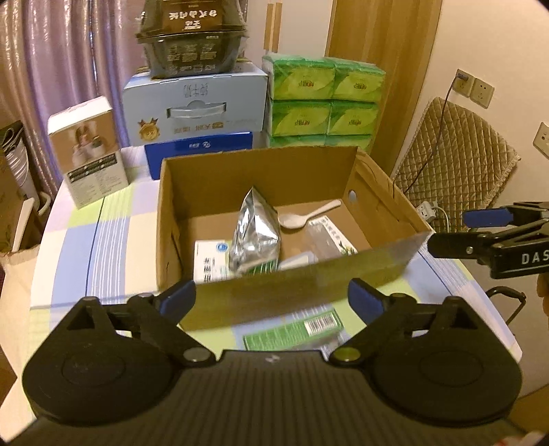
The actual distance between the silver foil bag at (255, 233) and the green packet at (293, 331) is close to 15.1 centimeters.
The camera sees the cardboard box at (298, 281) at a depth of 26.4 centimeters.
The z-distance from the camera to the white spoon at (307, 216) is 46.6 centimeters.
Along the camera's viewing axis, the silver foil bag at (255, 233) is 36.4 centimeters out.
The pale blue carton at (196, 106) lies at roughly 43.2 centimeters from the camera.
